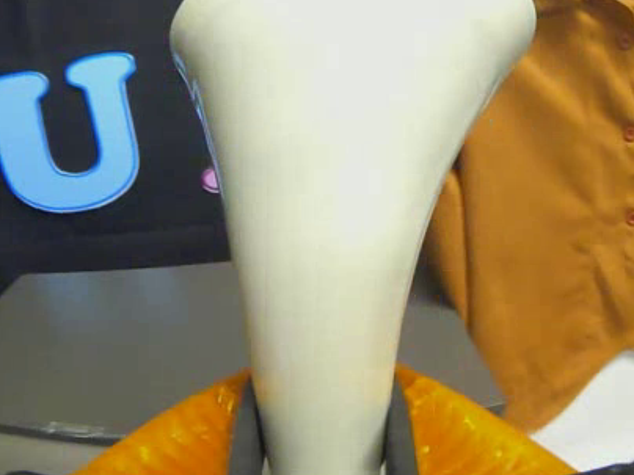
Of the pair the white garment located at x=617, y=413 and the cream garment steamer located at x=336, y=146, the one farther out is the white garment.
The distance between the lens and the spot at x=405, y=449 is 10.4 centimetres.
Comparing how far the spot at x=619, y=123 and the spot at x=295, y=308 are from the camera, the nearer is the spot at x=295, y=308.
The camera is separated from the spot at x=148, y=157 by 92.5 centimetres.
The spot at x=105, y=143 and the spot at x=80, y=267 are 30.1 centimetres apart.
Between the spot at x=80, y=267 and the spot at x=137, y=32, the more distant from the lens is the spot at x=80, y=267.
